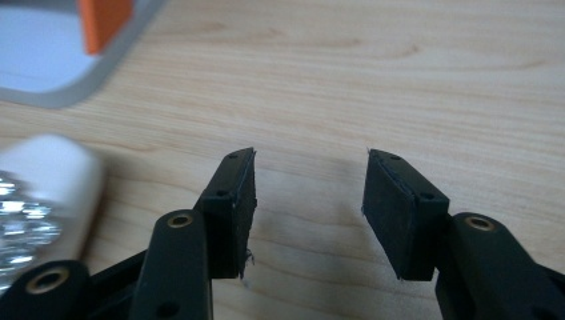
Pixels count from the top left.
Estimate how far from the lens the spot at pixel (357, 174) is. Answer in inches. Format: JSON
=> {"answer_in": 5.0}
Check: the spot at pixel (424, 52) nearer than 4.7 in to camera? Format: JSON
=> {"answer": false}
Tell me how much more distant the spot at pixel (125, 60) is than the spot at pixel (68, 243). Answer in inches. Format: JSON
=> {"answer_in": 3.0}
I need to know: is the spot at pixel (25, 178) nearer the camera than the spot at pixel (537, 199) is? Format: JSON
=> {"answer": true}
